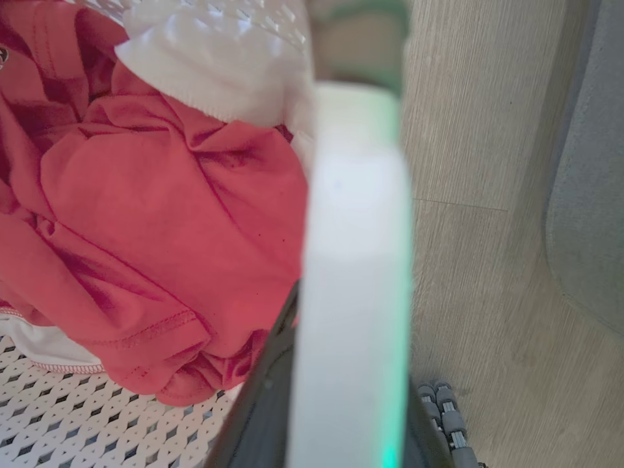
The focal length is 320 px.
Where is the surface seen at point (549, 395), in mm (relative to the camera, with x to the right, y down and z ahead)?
(301, 205, 389)

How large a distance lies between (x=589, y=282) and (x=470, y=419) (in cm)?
30.6

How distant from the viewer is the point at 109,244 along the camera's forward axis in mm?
185

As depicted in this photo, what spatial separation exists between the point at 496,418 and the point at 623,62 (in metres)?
0.415

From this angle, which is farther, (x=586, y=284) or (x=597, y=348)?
(x=597, y=348)

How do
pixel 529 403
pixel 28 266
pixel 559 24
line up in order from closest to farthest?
pixel 28 266 < pixel 559 24 < pixel 529 403

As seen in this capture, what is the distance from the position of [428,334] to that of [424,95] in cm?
29.4

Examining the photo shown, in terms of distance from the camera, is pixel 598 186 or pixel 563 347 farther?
pixel 563 347

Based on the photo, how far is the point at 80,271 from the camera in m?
0.186

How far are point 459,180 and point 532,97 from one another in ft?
0.382

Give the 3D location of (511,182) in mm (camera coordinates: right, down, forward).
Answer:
(230, -59, 360)

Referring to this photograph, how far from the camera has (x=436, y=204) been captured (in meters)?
0.381

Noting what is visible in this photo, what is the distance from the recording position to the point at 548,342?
0.380 metres

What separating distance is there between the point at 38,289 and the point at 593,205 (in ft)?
1.113

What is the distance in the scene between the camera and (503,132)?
0.354 meters

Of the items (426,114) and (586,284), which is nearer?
(586,284)

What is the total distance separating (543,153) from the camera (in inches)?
13.70

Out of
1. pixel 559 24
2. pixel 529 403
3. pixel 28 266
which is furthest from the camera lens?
pixel 529 403

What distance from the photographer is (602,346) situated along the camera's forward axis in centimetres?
36.9

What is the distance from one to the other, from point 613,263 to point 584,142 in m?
0.100

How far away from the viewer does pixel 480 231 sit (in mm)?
375

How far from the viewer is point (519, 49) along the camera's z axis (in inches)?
13.27

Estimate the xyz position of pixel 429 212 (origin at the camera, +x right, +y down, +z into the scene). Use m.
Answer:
(0.143, -0.027, 0.384)
